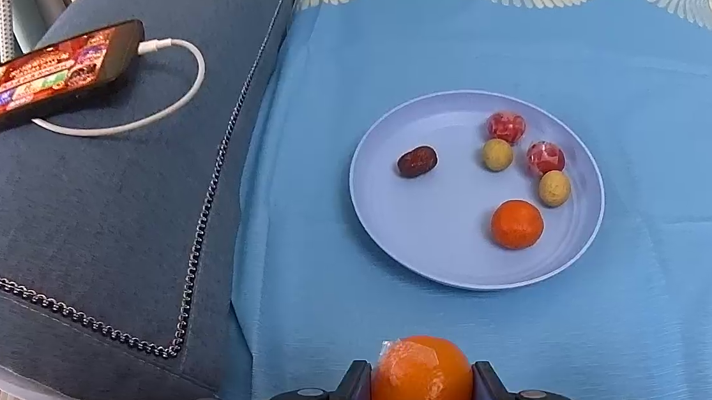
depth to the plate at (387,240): 34.5 centimetres
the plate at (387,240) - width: 20.0 centimetres
